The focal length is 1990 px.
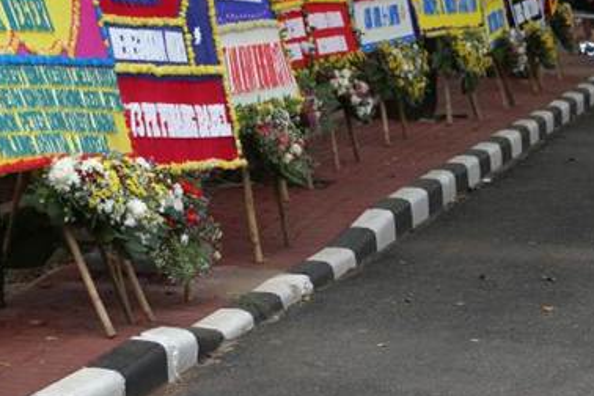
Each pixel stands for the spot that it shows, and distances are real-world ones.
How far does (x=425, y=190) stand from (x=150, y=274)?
3.08m

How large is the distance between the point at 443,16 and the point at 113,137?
7.73 metres

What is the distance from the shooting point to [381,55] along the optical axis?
44.8 ft

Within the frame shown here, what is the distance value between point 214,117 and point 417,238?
211 cm

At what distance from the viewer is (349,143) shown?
1419 centimetres

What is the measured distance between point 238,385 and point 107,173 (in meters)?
1.00

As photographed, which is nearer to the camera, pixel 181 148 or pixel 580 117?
pixel 181 148

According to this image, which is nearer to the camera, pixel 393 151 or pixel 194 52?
pixel 194 52

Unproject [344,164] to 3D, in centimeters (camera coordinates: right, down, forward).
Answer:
(32, -22, 1311)

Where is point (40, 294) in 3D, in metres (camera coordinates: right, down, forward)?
(-1.09, 0.41, 8.47)

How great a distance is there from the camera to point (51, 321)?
7858 millimetres

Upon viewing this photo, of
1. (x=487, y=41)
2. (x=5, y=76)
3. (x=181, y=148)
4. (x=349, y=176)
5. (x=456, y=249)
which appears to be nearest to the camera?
(x=5, y=76)

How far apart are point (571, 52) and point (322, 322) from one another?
14722 mm

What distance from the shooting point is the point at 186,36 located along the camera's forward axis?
29.2ft

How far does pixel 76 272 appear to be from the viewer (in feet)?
29.5

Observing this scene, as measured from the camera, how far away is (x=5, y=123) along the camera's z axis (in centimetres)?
724

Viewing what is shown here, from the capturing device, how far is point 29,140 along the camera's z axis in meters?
7.38

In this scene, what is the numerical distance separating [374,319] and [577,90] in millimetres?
10807

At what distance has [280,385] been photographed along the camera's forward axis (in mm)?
6988

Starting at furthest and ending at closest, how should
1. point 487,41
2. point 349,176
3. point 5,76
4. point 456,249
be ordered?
point 487,41, point 349,176, point 456,249, point 5,76

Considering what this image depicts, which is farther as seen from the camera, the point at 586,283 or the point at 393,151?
the point at 393,151

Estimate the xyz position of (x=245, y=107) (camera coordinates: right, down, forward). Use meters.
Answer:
(-0.25, -0.43, 9.56)

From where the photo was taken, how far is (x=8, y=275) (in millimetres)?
8865
